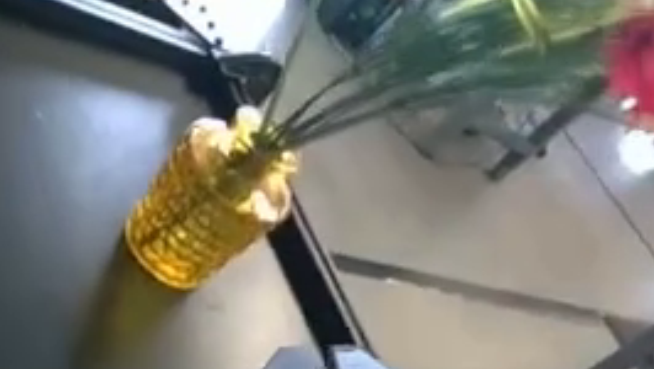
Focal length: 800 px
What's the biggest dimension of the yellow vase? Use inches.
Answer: The longest side of the yellow vase is approximately 3.8 inches.
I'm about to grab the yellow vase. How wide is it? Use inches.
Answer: The span of the yellow vase from edge to edge is 2.6 inches.
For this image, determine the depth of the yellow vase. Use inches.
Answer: The yellow vase is at a depth of 17.0 inches.
